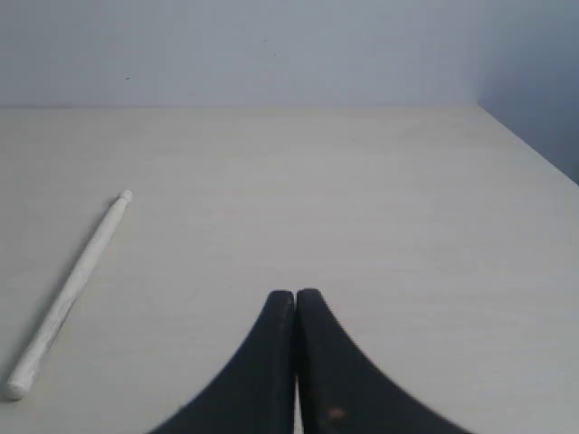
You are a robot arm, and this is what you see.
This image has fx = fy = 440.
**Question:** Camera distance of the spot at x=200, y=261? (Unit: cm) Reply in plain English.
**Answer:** The spot at x=200, y=261 sits about 38.8 centimeters away.

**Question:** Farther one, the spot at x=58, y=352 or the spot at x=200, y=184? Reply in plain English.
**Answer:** The farther one is the spot at x=200, y=184.

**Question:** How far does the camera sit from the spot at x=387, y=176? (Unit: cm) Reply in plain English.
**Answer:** I'd say 52.6 centimeters.

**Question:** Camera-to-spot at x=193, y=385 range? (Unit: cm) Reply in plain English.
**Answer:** 29.0 centimeters or so.

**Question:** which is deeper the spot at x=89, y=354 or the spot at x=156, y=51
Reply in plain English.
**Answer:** The spot at x=156, y=51 sits farther back.

